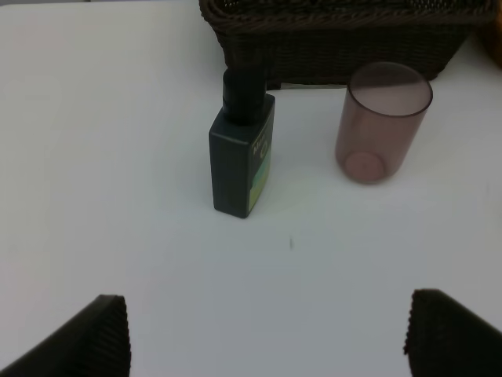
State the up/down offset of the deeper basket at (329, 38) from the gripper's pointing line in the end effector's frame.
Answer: up by 3 centimetres
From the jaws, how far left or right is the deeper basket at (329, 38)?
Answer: right by 7 centimetres
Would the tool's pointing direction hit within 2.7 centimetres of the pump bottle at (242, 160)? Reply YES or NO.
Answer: NO
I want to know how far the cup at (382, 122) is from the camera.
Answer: 38 centimetres
